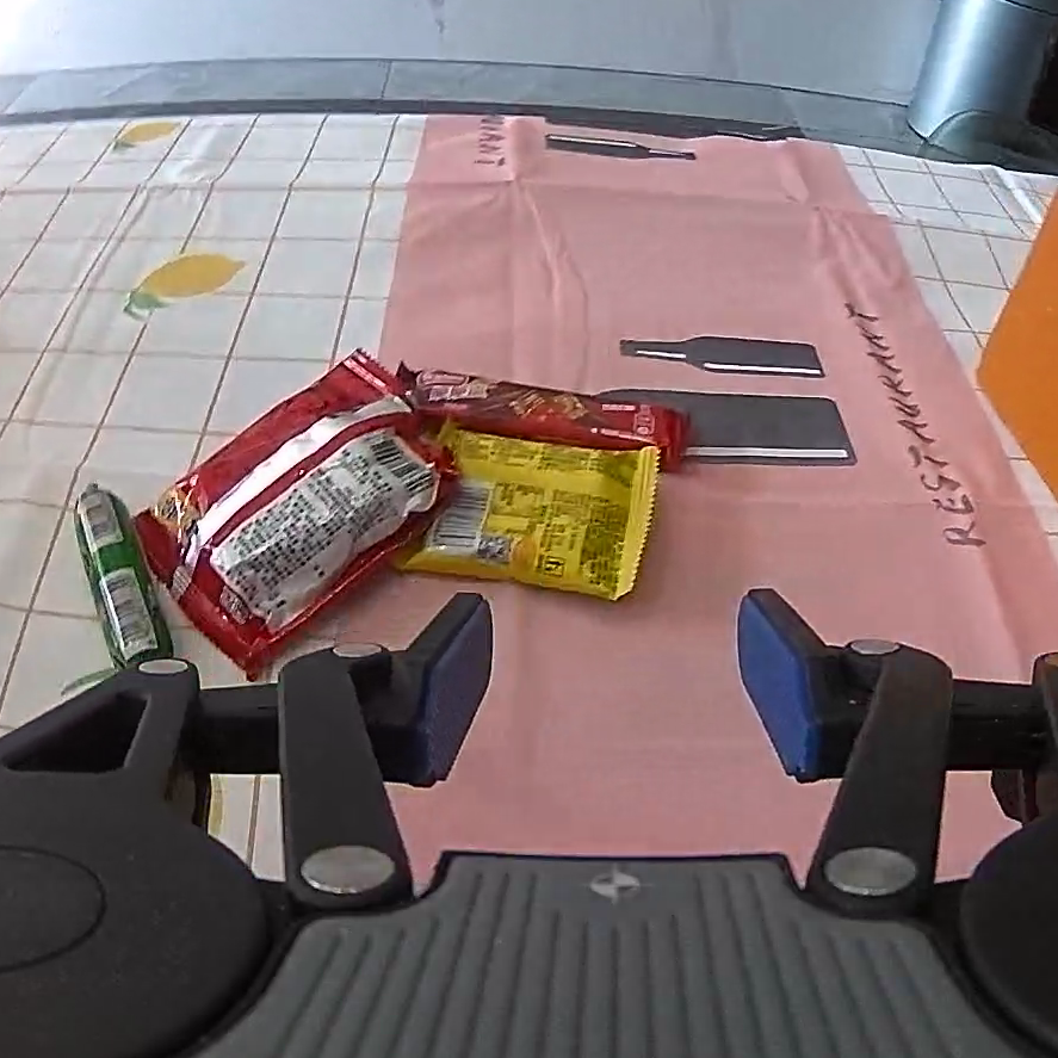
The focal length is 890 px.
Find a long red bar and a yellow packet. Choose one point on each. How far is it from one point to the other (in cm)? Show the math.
Long red bar: at (551, 412), depth ~ 35.6 cm
Yellow packet: at (545, 517), depth ~ 31.3 cm
Gap in the image plane ~ 3.7 cm
Depth gap = 35.6 - 31.3 = 4.3 cm
Distance = sqrt(gap in the image plane**2 + depth gap**2) = sqrt(3.7**2 + 4.3**2) = 5.7 cm
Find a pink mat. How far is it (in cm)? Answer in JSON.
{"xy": [730, 367], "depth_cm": 41.7}
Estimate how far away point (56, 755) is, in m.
0.073
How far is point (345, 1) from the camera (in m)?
1.543
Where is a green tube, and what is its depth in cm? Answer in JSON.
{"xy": [118, 579], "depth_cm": 26.0}
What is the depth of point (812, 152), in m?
0.610
